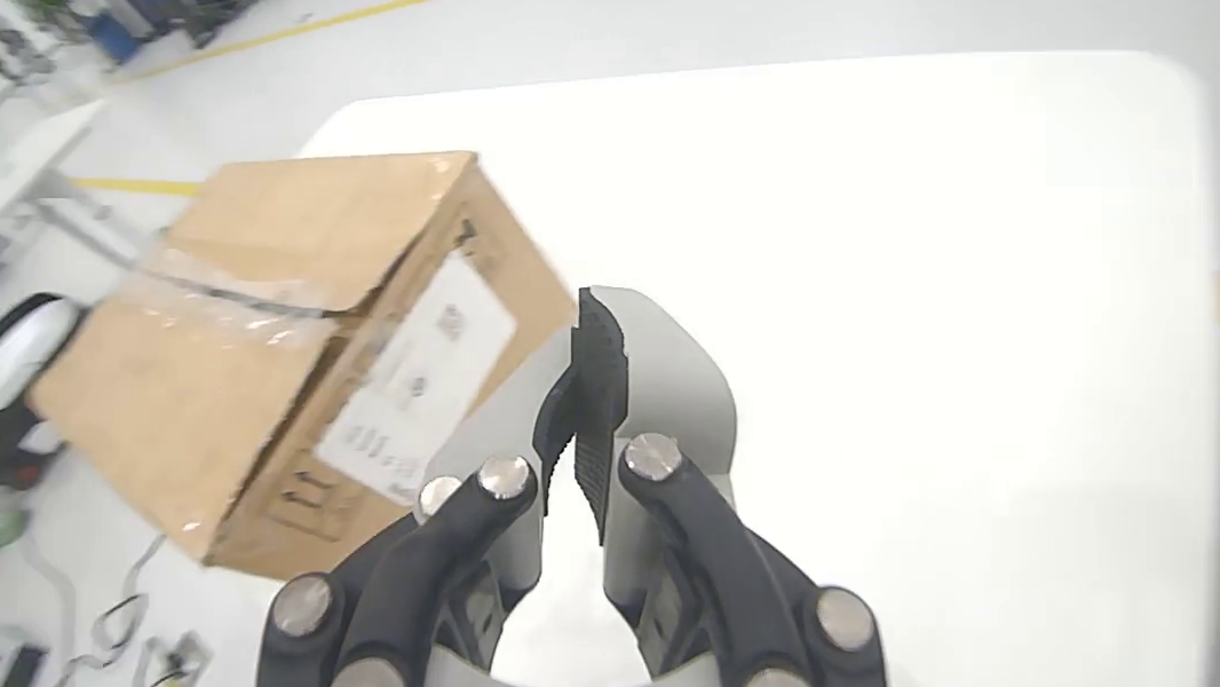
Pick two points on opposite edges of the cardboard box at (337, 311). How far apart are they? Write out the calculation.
Real span ≈ 23.4 cm
Endpoints: (152, 521), (474, 156)
Apparent span = √((474 - 152)² + (521 - 156)²) = 487 px
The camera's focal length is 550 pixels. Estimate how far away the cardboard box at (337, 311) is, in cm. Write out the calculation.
Depth = focal length × real span / apparent span = 550 × 23.4 / 487 = 26.4 cm
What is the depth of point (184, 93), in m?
3.754
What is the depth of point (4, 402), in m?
1.618
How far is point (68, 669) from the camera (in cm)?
124.9
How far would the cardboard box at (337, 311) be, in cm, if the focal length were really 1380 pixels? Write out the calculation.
Depth = focal length × real span / apparent span = 1380 × 23.4 / 487 = 66.3 cm
